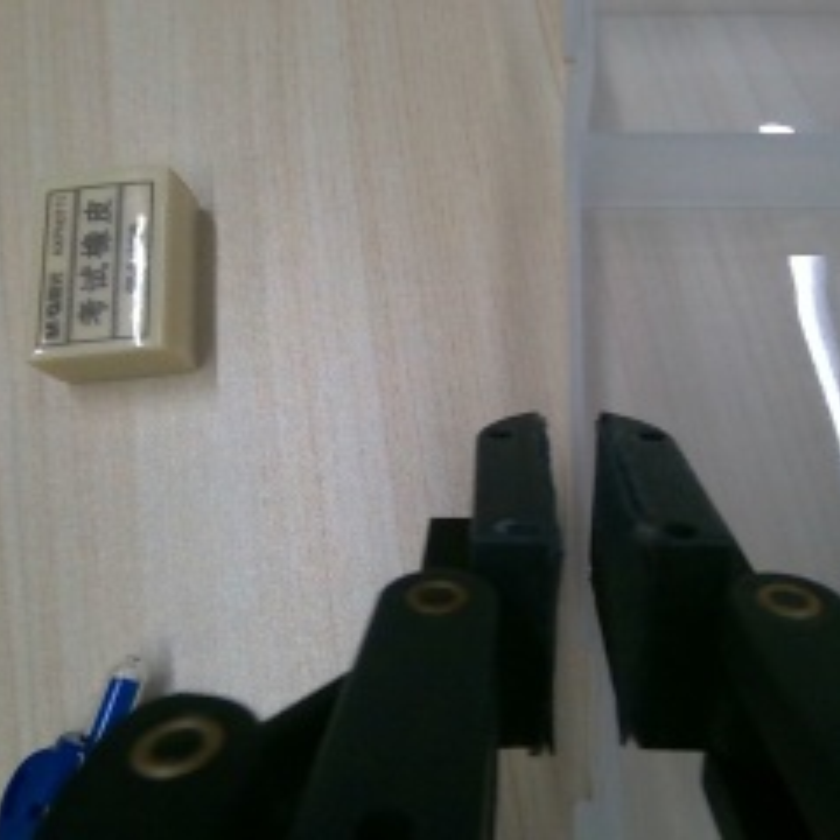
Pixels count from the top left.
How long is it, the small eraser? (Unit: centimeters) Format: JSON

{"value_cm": 3.3}

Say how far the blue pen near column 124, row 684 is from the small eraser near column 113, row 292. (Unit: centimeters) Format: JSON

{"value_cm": 5.9}

